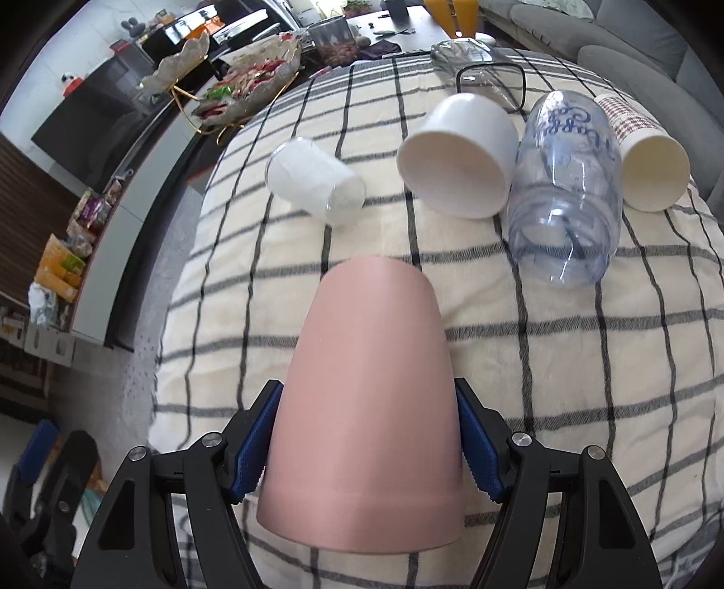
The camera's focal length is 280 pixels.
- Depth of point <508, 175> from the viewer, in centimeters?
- The camera is 11.6 centimeters from point <508, 175>.
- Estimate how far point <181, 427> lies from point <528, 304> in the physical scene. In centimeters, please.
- That's roughly 26.8 centimeters.
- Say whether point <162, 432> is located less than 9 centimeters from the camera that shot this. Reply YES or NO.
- NO
